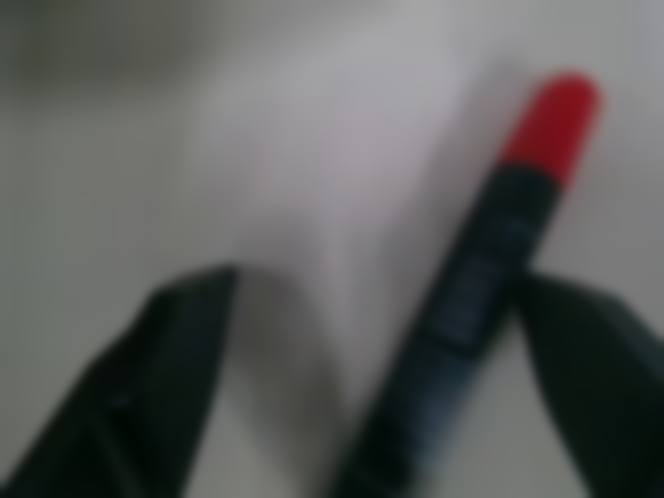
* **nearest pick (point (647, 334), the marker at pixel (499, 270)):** point (647, 334)
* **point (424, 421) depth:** 3.1 inches
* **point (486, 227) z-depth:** 3.7 inches
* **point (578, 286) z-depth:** 3.0 inches
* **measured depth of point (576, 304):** 2.8 inches
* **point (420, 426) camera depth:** 3.1 inches
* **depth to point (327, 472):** 3.7 inches
